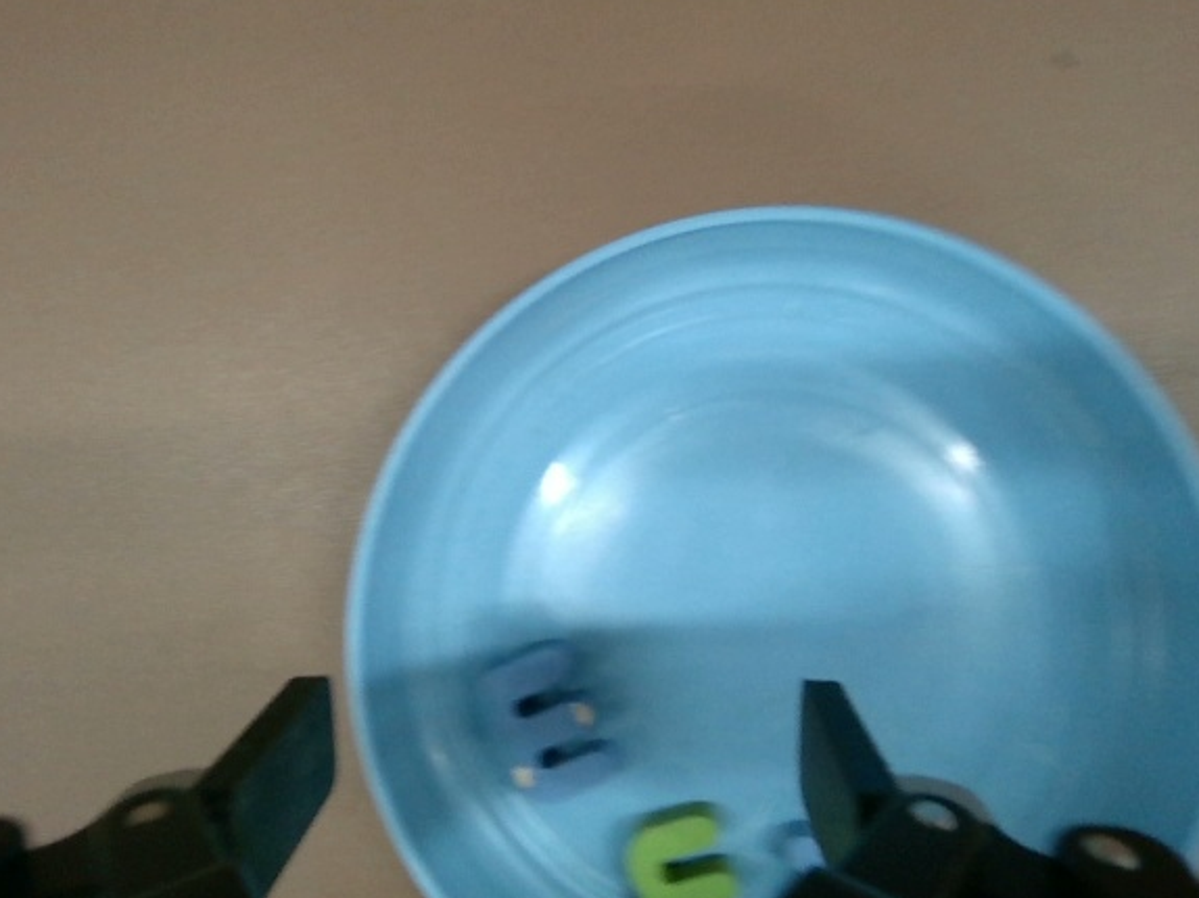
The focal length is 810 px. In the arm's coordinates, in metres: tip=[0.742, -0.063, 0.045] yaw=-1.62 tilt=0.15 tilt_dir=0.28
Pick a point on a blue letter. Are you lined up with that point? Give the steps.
Blue letter: at (550, 713)
Spot straight below the gripper: (584, 673)
Error right in the image ≈ -0.008 m
Error up in the image ≈ -0.007 m
Image right, in the arm's axes = (cos(yaw), sin(yaw)) = (cos(-1.62), sin(-1.62)) = (-0.049, -0.999)
Image up, in the arm's axes = (-sin(yaw), cos(yaw)) = (0.999, -0.049)
Move = error right × image right + error up × image up = -0.008 × (-0.049, -0.999) + (-0.007) × (0.999, -0.049) = (-0.007, 0.008) m
New position = tip + move = (0.742, -0.063) + (-0.007, 0.008) = (0.735, -0.055) m
Length of the move = √((-0.007)² + 0.008²) = 0.011 m
Lined up (within 0.02 m)? 0.011 < 0.02, so yes
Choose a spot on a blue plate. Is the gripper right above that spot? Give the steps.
Blue plate: at (819, 539)
Spot straight below the gripper: (584, 673)
Error right in the image ≈ 0.059 m
Error up in the image ≈ 0.034 m
Image right, in the arm's axes = (cos(yaw), sin(yaw)) = (cos(-1.62), sin(-1.62)) = (-0.049, -0.999)
Image up, in the arm's axes = (-sin(yaw), cos(yaw)) = (0.999, -0.049)
Move = error right × image right + error up × image up = 0.059 × (-0.049, -0.999) + 0.034 × (0.999, -0.049) = (0.031, -0.061) m
New position = tip + move = (0.742, -0.063) + (0.031, -0.061) = (0.773, -0.124) m
Length of the move = √(0.031² + (-0.061)²) = 0.068 m
Lined up (within 0.02 m)? 0.068 ≥ 0.02, so no
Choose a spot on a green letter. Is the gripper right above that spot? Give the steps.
Green letter: at (677, 857)
Spot straight below the gripper: (584, 673)
Error right in the image ≈ 0.022 m
Error up in the image ≈ -0.043 m
Image right, in the arm's axes = (cos(yaw), sin(yaw)) = (cos(-1.62), sin(-1.62)) = (-0.049, -0.999)
Image up, in the arm's axes = (-sin(yaw), cos(yaw)) = (0.999, -0.049)
Move = error right × image right + error up × image up = 0.022 × (-0.049, -0.999) + (-0.043) × (0.999, -0.049) = (-0.044, -0.020) m
New position = tip + move = (0.742, -0.063) + (-0.044, -0.020) = (0.698, -0.083) m
Length of the move = √((-0.044)² + (-0.020)²) = 0.048 m
Lined up (within 0.02 m)? 0.048 ≥ 0.02, so no
